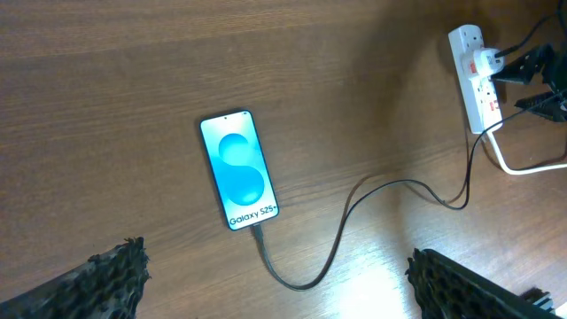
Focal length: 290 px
**In the real world, how wide is the phone in m?**
roughly 0.07 m

**The phone — how long is it in m?**
0.16 m end to end.

**what depth is the phone at
(in m)**
It's 0.40 m away.

